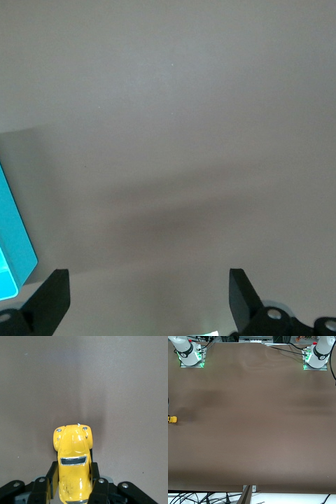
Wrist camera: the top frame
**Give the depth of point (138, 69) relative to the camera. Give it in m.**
It's about 0.520 meters away.

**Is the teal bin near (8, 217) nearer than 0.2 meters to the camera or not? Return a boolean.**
false

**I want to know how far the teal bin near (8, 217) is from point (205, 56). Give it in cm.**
approx 50.5 centimeters

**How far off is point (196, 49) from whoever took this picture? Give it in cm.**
It's roughly 51.1 centimeters from the lens.

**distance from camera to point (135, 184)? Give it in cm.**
Depth: 56.8 centimeters.

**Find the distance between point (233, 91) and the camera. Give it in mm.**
Roughly 526 millimeters from the viewpoint.

